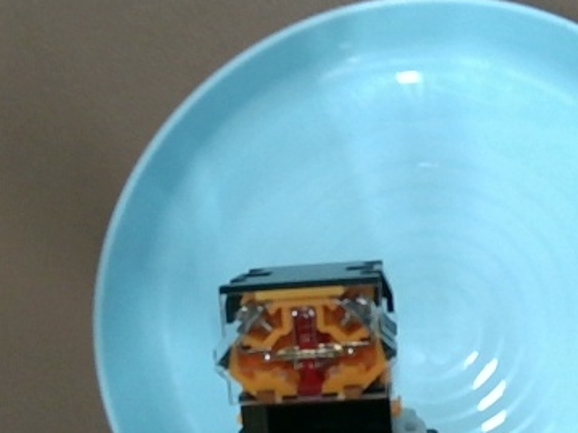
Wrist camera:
the plate seen at (x=546, y=212) vs the orange switch seen at (x=307, y=347) depth delta (centimetres) ... 4.7
point (x=0, y=337) vs point (x=410, y=133) depth delta (centimetres) ... 2.7
point (x=565, y=7) z-depth (centimetres) ... 16.9
distance the orange switch seen at (x=307, y=347) to the plate seen at (x=546, y=212) (centimetres) ... 9.0
distance from camera to point (x=188, y=313) (centimetres) ... 18.9
point (x=153, y=358) camera depth (centimetres) ... 18.8
depth to point (x=220, y=355) (centimetres) ... 12.8
point (x=485, y=318) camera distance (centimetres) ... 18.0
